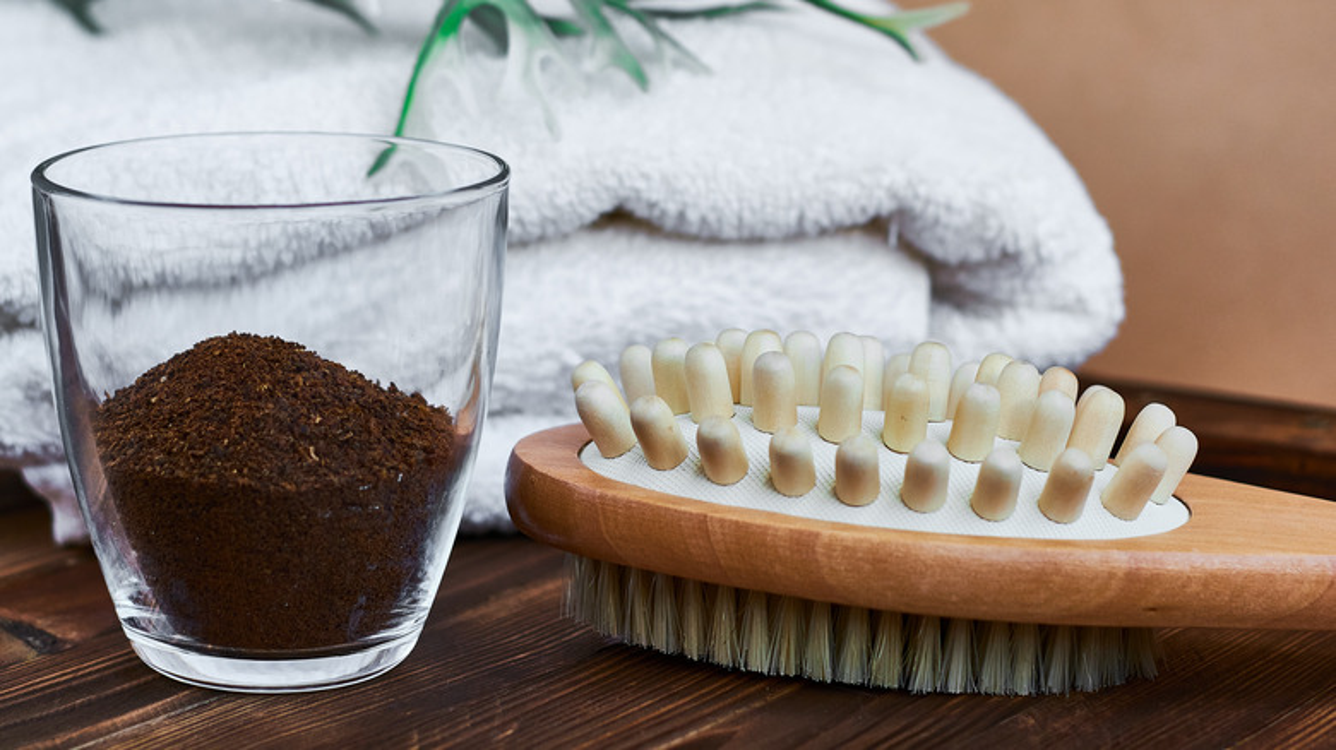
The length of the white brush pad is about 103 millimeters.
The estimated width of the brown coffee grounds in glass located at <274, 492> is 62 millimeters.
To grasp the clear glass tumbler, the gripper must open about 73 millimeters.
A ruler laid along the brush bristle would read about 103 millimeters.
